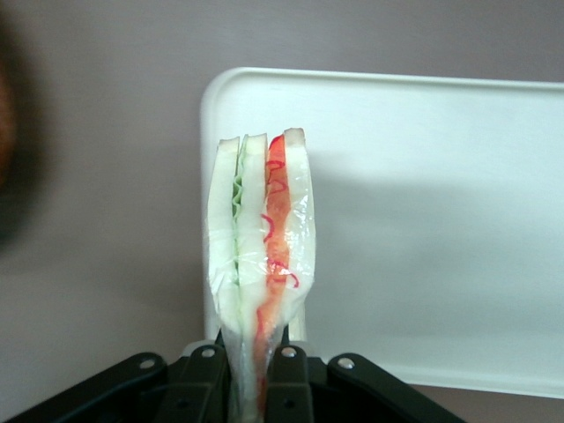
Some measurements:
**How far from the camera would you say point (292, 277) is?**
5.5 in from the camera.

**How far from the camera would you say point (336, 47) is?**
9.9 in from the camera.

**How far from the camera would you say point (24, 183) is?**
11.8 in from the camera.

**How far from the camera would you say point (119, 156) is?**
11.3 in from the camera.

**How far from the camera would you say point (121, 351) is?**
13.7 in from the camera.

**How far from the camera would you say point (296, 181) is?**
6.5 in from the camera.

